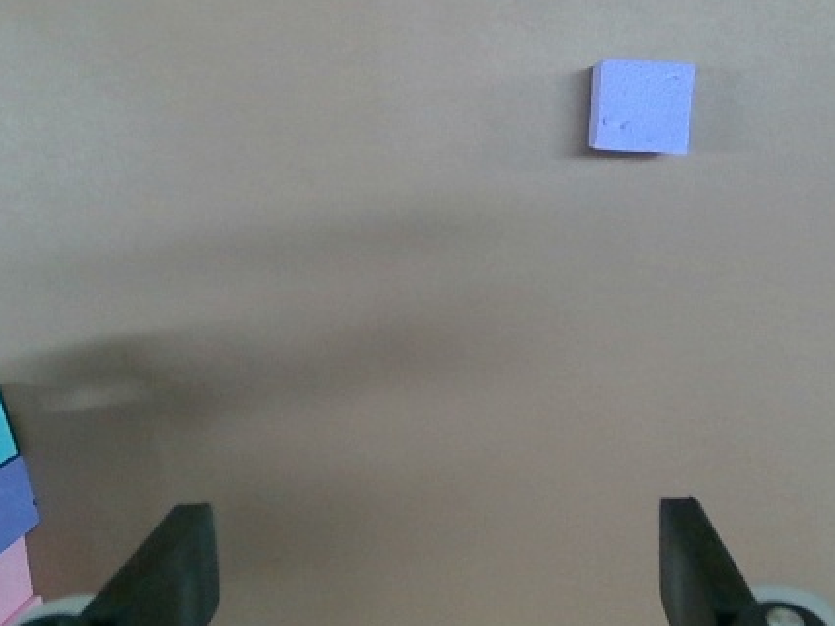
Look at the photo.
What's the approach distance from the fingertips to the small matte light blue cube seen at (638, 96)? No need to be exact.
34 centimeters
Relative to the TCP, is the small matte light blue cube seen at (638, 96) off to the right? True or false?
true
